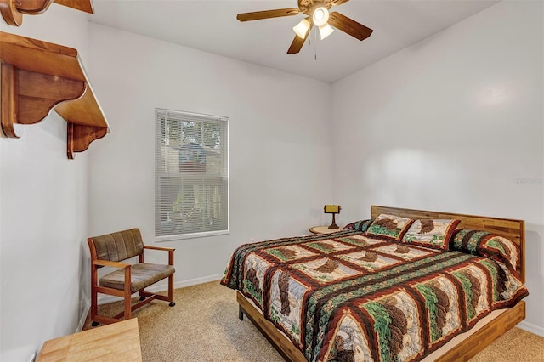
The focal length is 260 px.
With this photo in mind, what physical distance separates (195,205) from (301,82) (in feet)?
8.76

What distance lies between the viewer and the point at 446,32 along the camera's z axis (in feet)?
10.0

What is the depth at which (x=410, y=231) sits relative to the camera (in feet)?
9.48

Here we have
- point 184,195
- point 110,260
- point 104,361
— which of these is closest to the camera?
point 104,361

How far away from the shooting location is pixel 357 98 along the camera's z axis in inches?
167

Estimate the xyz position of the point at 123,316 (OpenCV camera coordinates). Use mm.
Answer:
(-1411, 1290, 2477)

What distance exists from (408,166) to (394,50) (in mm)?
1595

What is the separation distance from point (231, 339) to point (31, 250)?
65.1 inches

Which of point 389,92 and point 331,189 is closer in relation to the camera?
point 389,92

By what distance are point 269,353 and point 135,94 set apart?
309 cm

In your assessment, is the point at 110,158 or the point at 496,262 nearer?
the point at 496,262

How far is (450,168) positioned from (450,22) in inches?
65.4

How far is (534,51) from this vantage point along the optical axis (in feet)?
7.96

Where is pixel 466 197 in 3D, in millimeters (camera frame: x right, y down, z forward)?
(2168, 185, 2906)

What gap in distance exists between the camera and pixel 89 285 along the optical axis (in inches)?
112

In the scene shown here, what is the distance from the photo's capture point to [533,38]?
7.98ft

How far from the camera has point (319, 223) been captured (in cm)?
458

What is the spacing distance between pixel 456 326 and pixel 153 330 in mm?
2422

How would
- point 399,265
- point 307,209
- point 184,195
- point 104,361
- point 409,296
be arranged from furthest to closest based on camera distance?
point 307,209 → point 184,195 → point 399,265 → point 409,296 → point 104,361

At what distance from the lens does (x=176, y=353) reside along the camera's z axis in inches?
81.4

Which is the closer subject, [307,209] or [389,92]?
[389,92]

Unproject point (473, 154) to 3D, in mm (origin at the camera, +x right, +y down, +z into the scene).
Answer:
(2215, -294, 2857)

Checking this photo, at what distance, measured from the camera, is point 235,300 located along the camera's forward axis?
298cm
